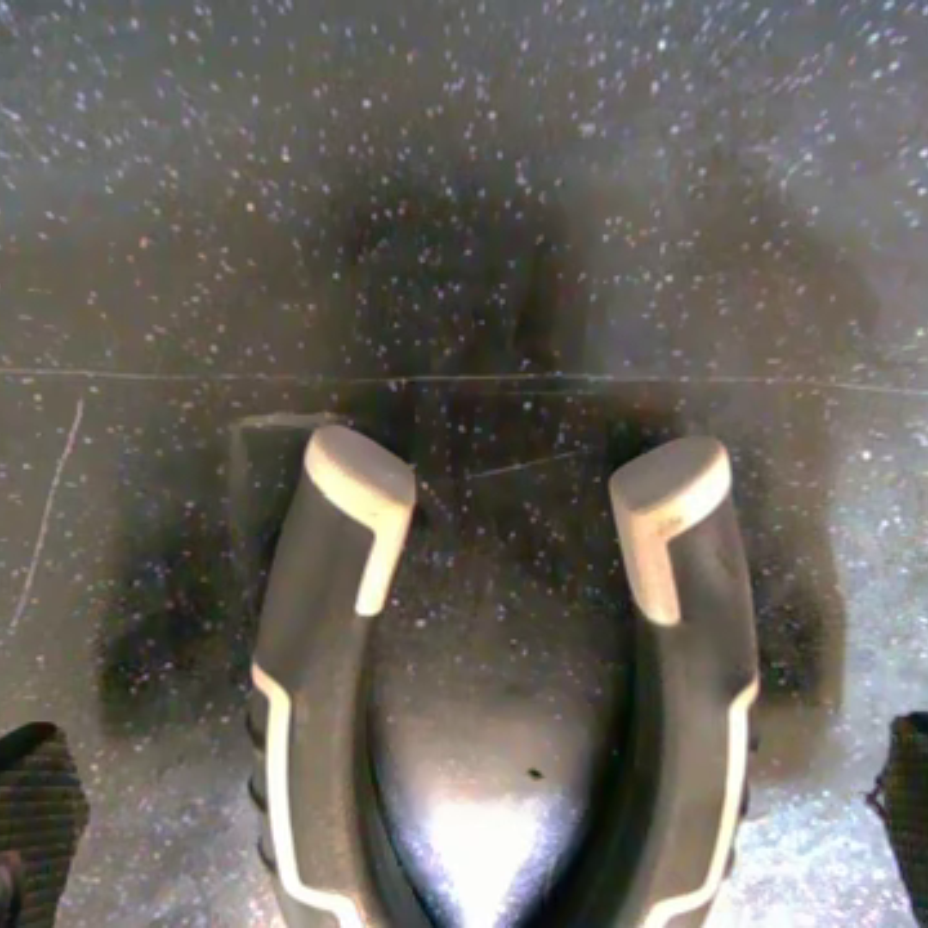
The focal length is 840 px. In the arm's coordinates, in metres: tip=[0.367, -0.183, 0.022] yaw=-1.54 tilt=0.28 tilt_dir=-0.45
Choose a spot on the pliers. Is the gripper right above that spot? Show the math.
Pliers: at (697, 676)
Spot straight below the gripper: (458, 730)
Error right in the image ≈ 0.024 m
Error up in the image ≈ 0.015 m
Image right, in the arm's axes = (cos(yaw), sin(yaw)) = (cos(-1.54), sin(-1.54)) = (0.031, -1.000)
Image up, in the arm's axes = (-sin(yaw), cos(yaw)) = (1.000, 0.031)
Move = error right × image right + error up × image up = 0.024 × (0.031, -1.000) + 0.015 × (1.000, 0.031) = (0.016, -0.024) m
Target = tip + move = (0.367, -0.183) + (0.016, -0.024) = (0.383, -0.207) m
Length of the move = √(0.016² + (-0.024)²) = 0.029 m
Lined up (within 0.02 m)? 0.029 ≥ 0.02, so no
